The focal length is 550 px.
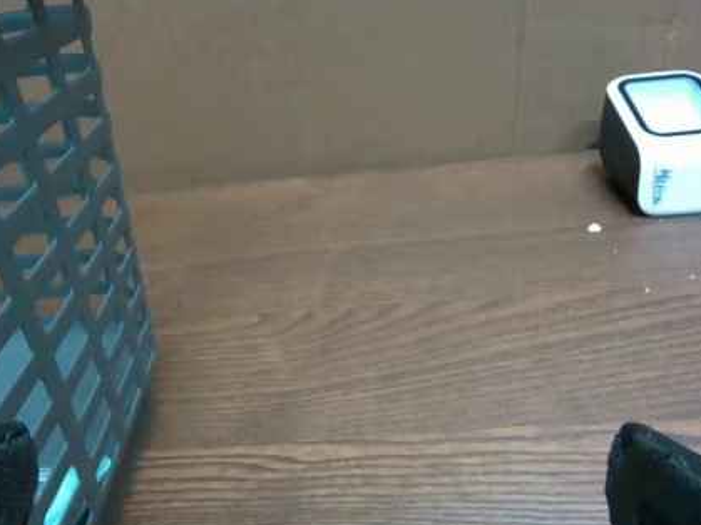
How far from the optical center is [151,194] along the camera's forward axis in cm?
62.5

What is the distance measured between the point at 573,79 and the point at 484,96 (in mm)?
91

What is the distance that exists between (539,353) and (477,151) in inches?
12.97

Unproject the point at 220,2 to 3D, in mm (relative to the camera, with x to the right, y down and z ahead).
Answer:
(-134, -266, 546)

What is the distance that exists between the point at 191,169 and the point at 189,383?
0.35m

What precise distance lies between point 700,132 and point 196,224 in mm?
460

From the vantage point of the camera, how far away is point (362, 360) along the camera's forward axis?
1.186ft

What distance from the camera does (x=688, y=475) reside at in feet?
0.25

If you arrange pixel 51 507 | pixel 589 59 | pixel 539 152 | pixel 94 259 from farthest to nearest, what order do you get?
1. pixel 539 152
2. pixel 589 59
3. pixel 94 259
4. pixel 51 507

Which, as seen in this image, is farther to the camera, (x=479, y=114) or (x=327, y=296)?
(x=479, y=114)

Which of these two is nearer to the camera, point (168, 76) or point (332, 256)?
point (332, 256)

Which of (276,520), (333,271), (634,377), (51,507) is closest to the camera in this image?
(51,507)

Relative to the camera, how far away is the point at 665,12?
0.55 metres

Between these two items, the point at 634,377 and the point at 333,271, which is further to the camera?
the point at 333,271

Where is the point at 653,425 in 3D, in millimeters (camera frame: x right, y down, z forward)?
(162, 88, 301)

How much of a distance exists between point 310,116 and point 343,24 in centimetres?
10.2

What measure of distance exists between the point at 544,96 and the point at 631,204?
0.534 ft

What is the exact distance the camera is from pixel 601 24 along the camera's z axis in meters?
0.56

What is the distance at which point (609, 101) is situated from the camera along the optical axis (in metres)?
0.51

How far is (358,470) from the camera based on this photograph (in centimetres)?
29.0

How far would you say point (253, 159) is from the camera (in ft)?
2.08

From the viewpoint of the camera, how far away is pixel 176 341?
394mm

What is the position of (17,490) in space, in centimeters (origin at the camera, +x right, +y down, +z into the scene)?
(-5.5, 3.8, 8.5)
